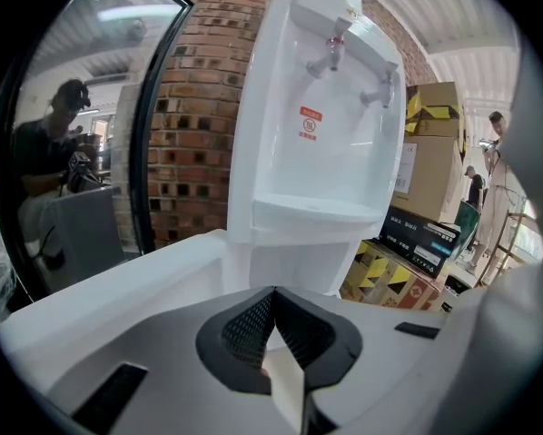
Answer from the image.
the point at (192,122) or the point at (276,172) in front = the point at (276,172)
range to the point at (307,144) = 17 centimetres
the point at (256,159) distance from viewpoint = 13 centimetres
camera range to the point at (197,126) = 38 centimetres
the point at (210,200) z distance from camera = 49 centimetres
the point at (276,172) ↔ the point at (210,200) distance = 39 centimetres
